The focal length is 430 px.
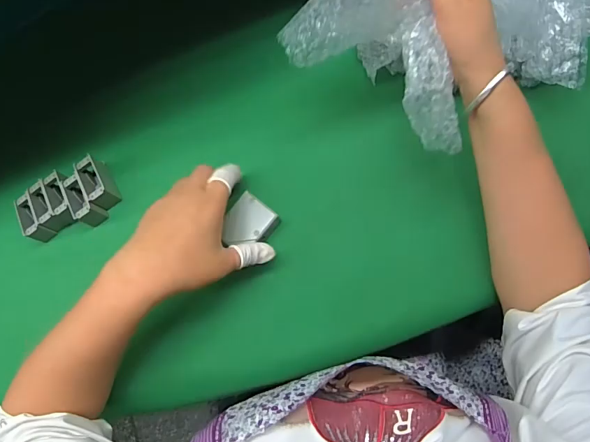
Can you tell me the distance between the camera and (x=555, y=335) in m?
0.28

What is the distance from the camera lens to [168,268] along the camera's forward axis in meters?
0.31

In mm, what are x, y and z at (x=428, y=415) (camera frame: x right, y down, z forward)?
(92, 126, 252)

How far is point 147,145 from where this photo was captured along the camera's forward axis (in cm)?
46.0

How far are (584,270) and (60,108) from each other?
2.061 feet

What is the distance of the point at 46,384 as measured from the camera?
11.72 inches

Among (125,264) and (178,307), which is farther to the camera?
(178,307)

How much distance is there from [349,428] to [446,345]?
40.3 cm

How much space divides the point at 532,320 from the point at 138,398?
369 millimetres

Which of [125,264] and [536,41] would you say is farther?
[536,41]

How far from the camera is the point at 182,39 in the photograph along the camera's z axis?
0.48 metres

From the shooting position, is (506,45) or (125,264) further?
(506,45)

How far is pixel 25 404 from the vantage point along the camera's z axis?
0.976 ft

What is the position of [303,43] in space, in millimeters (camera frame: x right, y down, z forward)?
(11, -138, 320)

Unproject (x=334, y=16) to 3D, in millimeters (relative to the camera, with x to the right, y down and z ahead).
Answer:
(34, -147, 289)

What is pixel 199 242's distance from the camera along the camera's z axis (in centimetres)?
33.1

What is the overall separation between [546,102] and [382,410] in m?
0.36

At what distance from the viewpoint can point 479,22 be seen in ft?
0.87

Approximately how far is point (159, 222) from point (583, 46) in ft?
1.39

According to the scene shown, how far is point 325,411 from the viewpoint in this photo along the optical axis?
267 millimetres

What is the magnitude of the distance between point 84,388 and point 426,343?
1.300 feet
